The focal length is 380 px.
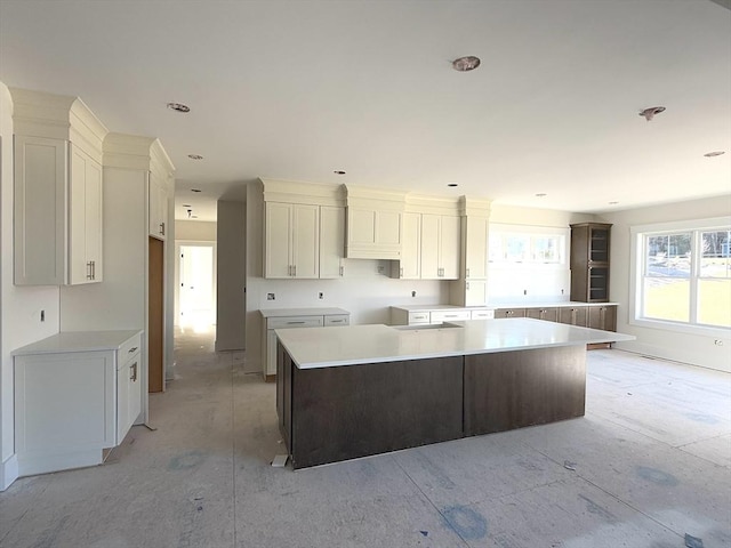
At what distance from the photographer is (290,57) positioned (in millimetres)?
2045

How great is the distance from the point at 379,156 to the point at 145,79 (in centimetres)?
214

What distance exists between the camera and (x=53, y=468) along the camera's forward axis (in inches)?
103

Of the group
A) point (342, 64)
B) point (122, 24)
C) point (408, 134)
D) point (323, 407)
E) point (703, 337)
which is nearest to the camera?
point (122, 24)

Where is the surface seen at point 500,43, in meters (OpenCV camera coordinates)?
(0.68, -1.16, 1.90)

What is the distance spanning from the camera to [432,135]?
321cm

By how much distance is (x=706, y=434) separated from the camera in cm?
334

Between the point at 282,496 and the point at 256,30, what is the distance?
2.62 metres

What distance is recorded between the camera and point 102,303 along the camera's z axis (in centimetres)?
332

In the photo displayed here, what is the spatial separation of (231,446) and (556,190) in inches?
200

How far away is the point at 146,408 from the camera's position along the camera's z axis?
3.42 m

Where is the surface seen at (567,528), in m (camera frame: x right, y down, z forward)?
(1.12, 1.41, 2.10)

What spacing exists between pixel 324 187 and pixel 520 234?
384cm

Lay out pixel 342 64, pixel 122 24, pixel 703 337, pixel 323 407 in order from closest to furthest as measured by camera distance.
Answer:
1. pixel 122 24
2. pixel 342 64
3. pixel 323 407
4. pixel 703 337

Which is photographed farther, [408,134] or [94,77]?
[408,134]

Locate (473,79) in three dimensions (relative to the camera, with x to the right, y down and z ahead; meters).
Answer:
(0.65, -1.16, 2.26)

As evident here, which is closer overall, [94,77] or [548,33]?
[548,33]

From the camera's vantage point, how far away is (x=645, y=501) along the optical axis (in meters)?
2.35

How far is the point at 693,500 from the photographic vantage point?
7.78ft

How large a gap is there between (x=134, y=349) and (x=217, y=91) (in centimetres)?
220

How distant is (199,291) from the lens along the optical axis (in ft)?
33.7

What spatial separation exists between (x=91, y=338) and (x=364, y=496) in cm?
240

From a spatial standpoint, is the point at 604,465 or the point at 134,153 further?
the point at 134,153
